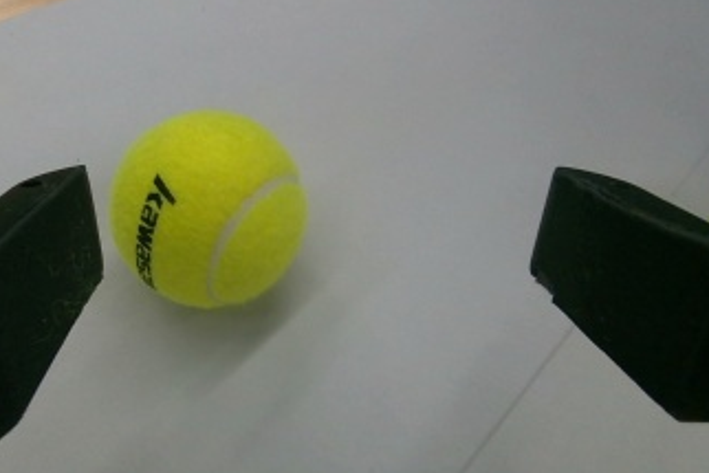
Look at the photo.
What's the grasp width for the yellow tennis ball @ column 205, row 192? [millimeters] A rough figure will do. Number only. 60
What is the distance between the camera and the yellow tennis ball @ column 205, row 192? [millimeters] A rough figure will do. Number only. 134
